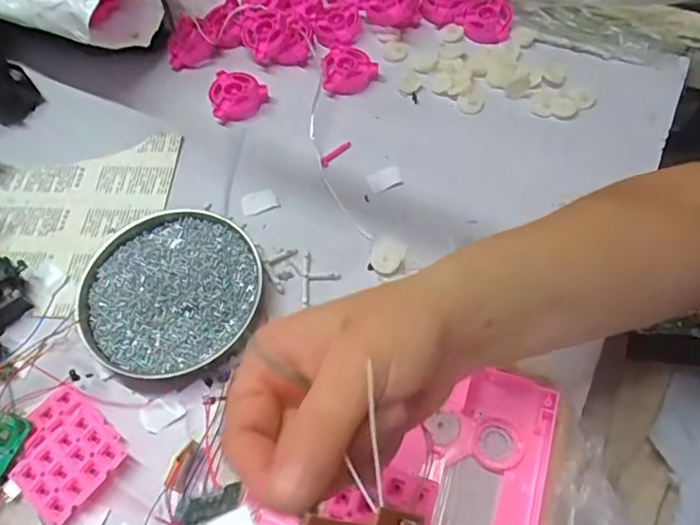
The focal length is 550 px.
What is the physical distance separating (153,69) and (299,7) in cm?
16.5

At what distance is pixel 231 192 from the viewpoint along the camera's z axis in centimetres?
47.4

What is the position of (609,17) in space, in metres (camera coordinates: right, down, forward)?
(0.248, -0.234, 0.524)

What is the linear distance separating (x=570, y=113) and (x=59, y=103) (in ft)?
1.594

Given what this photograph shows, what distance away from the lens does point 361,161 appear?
48.5 centimetres

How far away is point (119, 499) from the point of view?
1.186ft

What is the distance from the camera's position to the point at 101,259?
0.431 meters

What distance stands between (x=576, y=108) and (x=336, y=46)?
235 millimetres

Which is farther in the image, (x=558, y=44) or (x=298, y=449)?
(x=558, y=44)

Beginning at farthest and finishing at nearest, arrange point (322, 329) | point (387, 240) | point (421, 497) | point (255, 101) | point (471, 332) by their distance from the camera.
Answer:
1. point (255, 101)
2. point (387, 240)
3. point (421, 497)
4. point (471, 332)
5. point (322, 329)

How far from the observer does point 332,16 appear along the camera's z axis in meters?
0.551

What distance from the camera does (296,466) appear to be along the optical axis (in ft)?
0.594

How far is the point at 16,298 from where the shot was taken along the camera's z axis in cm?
42.5

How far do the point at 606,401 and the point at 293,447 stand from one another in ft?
1.072

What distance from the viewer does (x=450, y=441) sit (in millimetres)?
338

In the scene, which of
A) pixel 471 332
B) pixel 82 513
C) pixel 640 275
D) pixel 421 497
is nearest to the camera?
pixel 471 332

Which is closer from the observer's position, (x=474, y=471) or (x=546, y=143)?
(x=474, y=471)

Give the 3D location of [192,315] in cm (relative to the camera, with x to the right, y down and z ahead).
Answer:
(-11.9, 4.0, 41.4)

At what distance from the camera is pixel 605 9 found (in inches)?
20.49

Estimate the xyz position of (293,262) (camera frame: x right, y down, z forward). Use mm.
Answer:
(-45, 0, 438)

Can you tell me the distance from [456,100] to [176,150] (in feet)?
0.855

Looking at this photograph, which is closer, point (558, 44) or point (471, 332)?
point (471, 332)
